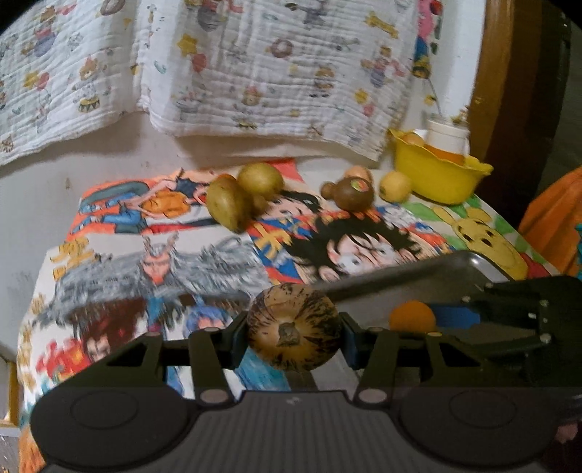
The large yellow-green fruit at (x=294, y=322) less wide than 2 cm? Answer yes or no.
no
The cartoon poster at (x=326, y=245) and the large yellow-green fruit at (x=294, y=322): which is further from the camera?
the cartoon poster
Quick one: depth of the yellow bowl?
41.0 cm
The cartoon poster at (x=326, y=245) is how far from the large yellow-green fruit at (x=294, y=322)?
20.2 cm
